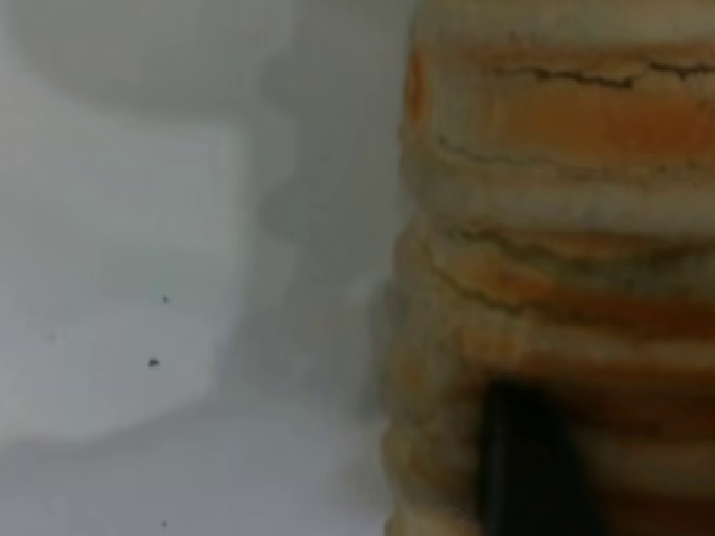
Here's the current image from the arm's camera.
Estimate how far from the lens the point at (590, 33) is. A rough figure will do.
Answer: 10 cm
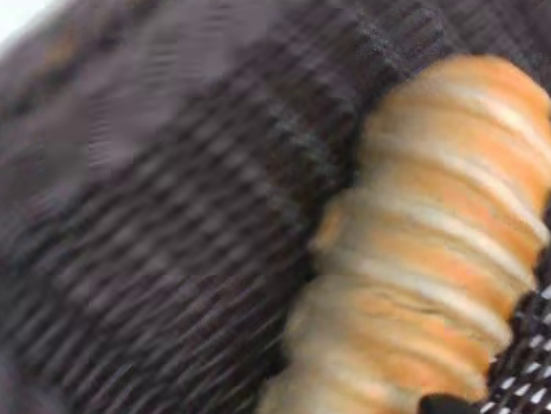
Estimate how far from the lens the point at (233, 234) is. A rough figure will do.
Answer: 29 cm
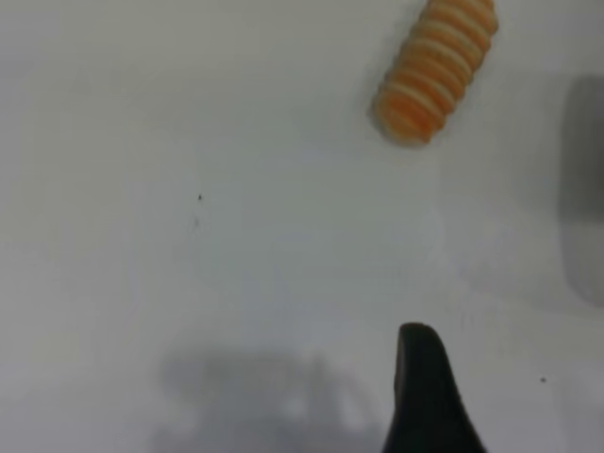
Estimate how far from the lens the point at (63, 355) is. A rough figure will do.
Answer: 43 cm
